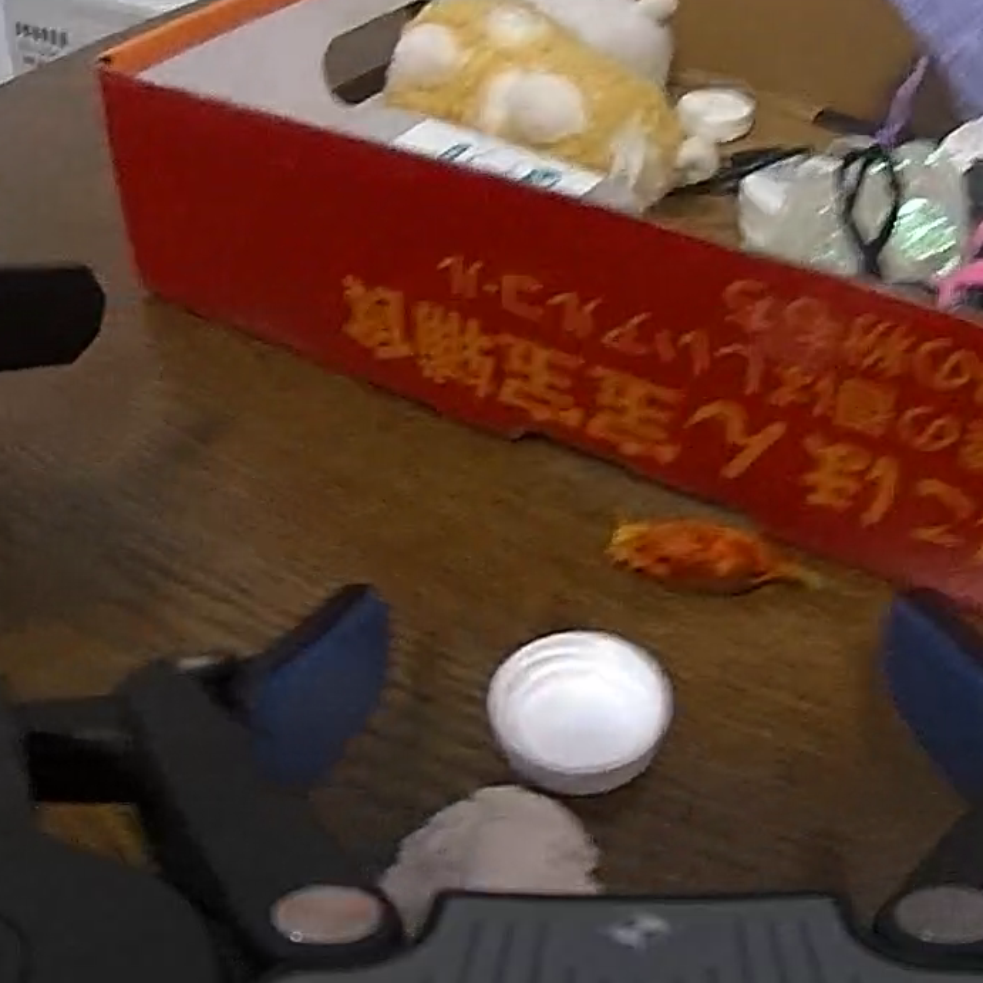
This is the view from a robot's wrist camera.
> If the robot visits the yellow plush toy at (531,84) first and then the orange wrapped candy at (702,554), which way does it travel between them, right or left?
right
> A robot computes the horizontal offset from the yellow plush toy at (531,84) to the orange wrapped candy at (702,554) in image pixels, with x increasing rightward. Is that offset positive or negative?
positive
